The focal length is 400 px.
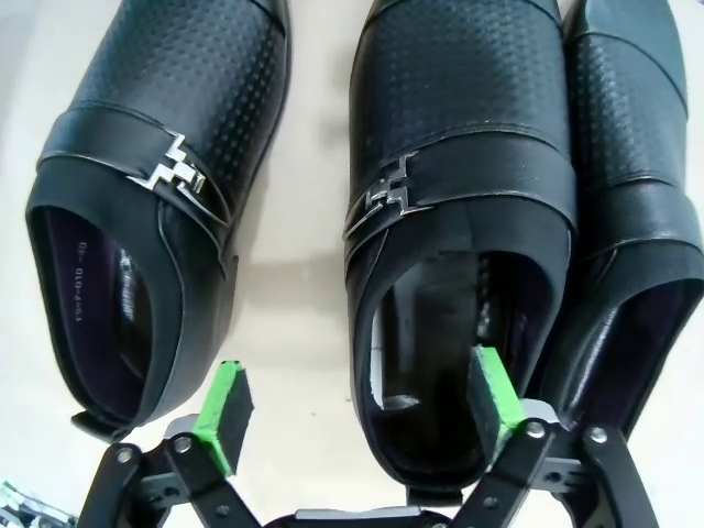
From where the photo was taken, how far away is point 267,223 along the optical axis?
8.10 inches

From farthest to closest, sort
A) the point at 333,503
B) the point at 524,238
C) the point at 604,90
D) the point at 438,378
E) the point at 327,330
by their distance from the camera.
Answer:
the point at 333,503, the point at 327,330, the point at 438,378, the point at 604,90, the point at 524,238

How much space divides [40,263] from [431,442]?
18.3 cm

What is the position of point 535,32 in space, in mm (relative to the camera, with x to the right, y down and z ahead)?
(71, -95, 124)

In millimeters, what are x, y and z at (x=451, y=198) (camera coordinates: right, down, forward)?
(28, -22, 110)

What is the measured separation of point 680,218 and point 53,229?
0.777 ft

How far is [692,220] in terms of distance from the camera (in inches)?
4.10

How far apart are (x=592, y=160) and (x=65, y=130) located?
0.195 metres

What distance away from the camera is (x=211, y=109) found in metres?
0.135

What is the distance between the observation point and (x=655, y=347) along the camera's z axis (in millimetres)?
137

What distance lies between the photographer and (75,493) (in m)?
0.322

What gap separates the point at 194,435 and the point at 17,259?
25.7 centimetres

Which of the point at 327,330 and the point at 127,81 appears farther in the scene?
the point at 327,330

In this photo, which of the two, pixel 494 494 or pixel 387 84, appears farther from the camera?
pixel 387 84

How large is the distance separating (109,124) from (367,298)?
10.7 cm

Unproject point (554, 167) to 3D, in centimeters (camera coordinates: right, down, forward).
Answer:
(6.3, -3.3, 11.0)

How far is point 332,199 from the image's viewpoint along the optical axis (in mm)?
200

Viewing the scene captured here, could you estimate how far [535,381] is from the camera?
5.62 inches

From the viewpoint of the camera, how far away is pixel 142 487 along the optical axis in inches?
3.15

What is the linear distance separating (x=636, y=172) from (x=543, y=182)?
4.8 cm

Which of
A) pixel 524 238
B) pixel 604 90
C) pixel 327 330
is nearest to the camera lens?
pixel 524 238

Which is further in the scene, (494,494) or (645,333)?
(645,333)

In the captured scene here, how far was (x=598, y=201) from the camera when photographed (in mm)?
123
